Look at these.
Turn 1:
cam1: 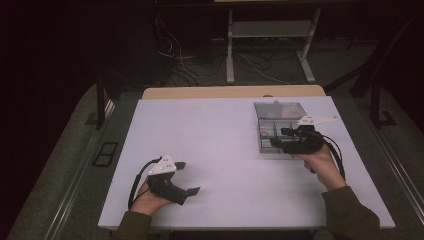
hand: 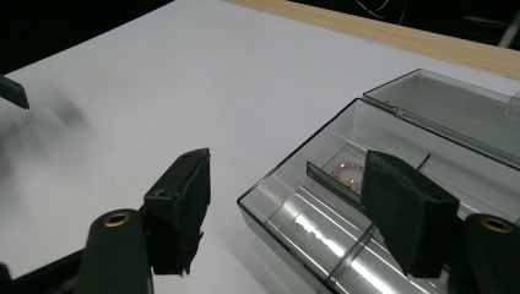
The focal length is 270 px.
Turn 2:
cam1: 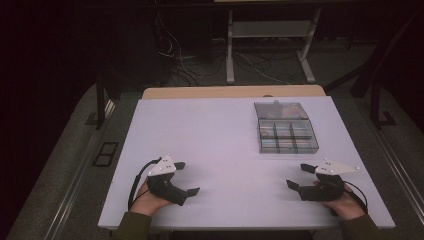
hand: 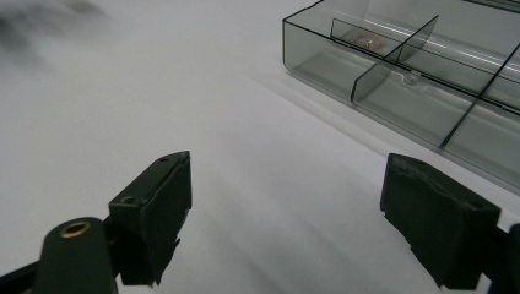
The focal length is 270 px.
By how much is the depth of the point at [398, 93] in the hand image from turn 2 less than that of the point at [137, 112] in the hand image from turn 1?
11.7 centimetres

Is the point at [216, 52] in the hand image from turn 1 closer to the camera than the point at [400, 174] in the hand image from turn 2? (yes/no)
No

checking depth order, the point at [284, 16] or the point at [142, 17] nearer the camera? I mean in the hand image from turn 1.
The point at [284, 16]

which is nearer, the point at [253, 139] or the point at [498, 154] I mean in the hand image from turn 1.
The point at [498, 154]

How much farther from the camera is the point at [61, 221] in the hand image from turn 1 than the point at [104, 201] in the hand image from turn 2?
7.6 centimetres

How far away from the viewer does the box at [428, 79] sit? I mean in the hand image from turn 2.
Approx. 18.2 centimetres

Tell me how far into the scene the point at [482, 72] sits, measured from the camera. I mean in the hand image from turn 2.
Approx. 19.0 centimetres

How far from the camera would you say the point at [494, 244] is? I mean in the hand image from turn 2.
Approx. 6.2 centimetres

